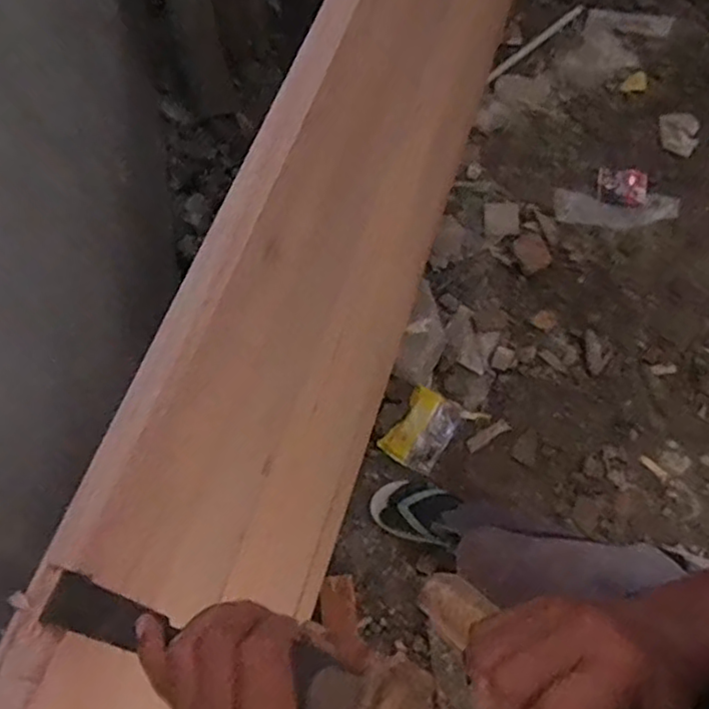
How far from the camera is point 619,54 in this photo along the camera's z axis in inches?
76.65

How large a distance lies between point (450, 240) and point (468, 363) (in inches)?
13.07

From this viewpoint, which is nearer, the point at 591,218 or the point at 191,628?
the point at 191,628

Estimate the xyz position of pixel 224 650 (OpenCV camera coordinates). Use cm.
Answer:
(-6.0, 13.6, 30.6)

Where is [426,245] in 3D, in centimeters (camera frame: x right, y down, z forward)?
(17.4, -26.4, 161.9)

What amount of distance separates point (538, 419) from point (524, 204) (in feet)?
1.862

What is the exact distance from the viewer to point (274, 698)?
0.982 feet

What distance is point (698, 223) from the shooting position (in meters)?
1.717

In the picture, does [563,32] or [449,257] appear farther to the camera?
[563,32]

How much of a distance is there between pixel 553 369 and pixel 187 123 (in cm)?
103.0

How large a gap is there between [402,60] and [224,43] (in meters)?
0.437

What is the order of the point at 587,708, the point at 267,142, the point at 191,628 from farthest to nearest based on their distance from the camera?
the point at 267,142 → the point at 191,628 → the point at 587,708

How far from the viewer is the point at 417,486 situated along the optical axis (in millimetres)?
1381

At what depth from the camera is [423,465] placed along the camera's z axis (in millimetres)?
1426

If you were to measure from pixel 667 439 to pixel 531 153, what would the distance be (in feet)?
2.635

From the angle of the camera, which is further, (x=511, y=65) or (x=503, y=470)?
(x=511, y=65)

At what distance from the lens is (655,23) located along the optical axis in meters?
2.063

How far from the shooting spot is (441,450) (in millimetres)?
1438

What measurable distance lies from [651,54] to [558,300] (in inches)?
44.07

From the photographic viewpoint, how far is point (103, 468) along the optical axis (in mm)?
452

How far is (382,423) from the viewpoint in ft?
4.724

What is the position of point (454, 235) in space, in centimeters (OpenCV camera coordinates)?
(24.8, -29.5, 165.4)

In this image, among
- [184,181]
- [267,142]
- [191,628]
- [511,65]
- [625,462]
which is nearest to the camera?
[191,628]
